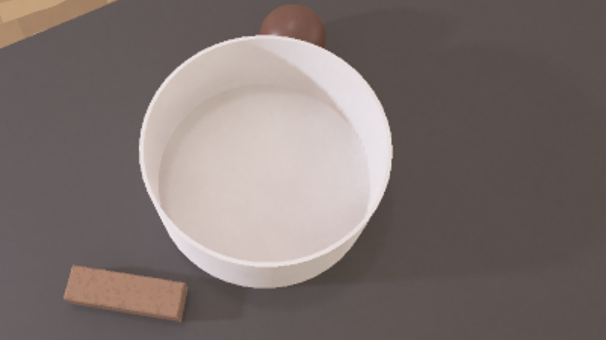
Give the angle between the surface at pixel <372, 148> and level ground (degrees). 89
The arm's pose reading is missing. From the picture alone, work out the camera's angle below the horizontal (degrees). 68
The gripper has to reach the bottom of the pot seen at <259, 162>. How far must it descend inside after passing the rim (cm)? 4.9
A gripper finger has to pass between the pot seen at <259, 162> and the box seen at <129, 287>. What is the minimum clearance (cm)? 1.2
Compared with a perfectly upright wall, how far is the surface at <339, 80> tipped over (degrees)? 0
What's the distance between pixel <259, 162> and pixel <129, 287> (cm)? 9.9
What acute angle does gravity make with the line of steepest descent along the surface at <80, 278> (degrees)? 90
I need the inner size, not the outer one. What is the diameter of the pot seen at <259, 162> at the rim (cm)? 12.0
